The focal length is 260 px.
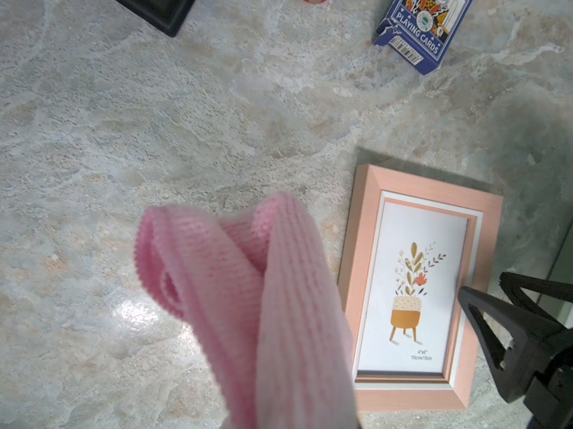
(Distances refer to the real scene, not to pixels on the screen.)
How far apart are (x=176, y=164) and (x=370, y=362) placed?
0.226 m

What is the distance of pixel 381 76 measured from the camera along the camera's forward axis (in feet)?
0.740

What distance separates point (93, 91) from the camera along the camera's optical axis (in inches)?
7.61

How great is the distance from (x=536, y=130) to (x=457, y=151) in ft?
0.318

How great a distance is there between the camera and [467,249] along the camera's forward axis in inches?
9.28

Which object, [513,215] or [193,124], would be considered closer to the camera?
[193,124]

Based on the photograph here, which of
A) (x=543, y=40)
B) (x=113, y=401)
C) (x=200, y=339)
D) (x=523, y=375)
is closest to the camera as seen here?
(x=200, y=339)

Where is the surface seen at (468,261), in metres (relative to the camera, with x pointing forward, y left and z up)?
(0.235, -0.171, -0.041)

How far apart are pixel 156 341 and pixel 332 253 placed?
0.155 meters

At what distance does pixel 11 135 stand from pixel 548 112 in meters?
0.466

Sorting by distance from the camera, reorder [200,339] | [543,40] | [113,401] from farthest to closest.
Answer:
1. [543,40]
2. [113,401]
3. [200,339]

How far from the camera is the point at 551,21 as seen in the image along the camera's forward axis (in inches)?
9.80

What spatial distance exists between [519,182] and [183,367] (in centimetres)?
35.3

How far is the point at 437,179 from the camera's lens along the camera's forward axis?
238 millimetres

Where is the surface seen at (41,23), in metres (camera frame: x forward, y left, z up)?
(0.186, 0.167, 0.122)

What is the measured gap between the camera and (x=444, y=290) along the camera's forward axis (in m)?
0.235

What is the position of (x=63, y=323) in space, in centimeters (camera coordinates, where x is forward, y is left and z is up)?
(19.9, 16.1, -7.4)

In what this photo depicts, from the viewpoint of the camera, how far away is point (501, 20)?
240mm

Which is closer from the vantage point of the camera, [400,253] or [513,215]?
[400,253]

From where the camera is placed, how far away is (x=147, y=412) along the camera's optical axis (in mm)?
211

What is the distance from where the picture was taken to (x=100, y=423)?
20.7cm

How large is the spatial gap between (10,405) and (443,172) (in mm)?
385

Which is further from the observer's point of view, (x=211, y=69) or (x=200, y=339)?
(x=211, y=69)
